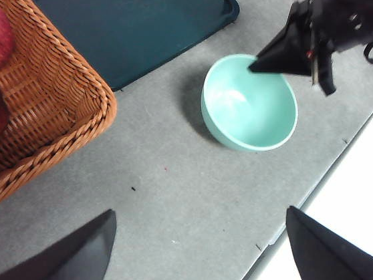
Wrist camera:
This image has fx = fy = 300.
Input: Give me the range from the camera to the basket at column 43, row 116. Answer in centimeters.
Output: 32.9
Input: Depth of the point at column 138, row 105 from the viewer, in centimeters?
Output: 37.3
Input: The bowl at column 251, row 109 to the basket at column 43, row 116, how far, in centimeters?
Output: 25.3
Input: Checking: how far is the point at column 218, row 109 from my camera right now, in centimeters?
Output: 40.5
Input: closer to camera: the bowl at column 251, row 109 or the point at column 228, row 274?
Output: point at column 228, row 274
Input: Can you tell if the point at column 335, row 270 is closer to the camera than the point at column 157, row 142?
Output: Yes
